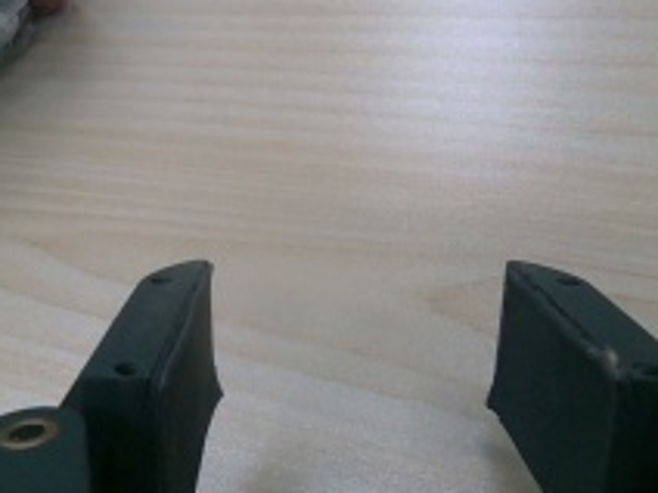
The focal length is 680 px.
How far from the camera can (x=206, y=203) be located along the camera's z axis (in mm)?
161

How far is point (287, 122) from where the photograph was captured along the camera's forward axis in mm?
175

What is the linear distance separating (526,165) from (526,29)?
0.051 m

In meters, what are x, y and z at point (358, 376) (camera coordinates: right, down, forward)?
(0.005, 0.025, 0.127)

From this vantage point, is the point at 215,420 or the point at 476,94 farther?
the point at 476,94

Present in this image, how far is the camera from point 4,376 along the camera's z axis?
5.40 inches

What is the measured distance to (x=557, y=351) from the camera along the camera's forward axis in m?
0.082

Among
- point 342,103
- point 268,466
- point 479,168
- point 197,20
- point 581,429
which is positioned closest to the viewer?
point 581,429

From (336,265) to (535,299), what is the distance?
0.062 metres

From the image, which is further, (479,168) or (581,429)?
(479,168)

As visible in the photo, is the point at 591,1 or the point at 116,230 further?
the point at 591,1

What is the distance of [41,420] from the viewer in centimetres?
6.5

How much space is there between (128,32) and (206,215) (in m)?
0.087

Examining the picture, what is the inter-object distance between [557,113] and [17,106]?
0.150 metres

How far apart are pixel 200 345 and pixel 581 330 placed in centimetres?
4.8

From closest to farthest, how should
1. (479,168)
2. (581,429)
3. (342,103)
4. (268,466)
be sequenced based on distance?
1. (581,429)
2. (268,466)
3. (479,168)
4. (342,103)

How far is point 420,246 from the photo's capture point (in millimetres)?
145

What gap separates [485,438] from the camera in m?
0.117

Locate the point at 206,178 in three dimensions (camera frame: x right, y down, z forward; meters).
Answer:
(-0.030, -0.017, 0.166)

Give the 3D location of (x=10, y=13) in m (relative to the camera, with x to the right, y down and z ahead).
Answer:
(-0.086, -0.063, 0.180)

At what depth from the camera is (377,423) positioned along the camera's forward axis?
0.398ft

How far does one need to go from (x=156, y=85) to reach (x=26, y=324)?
0.266 feet

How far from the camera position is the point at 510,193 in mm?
151
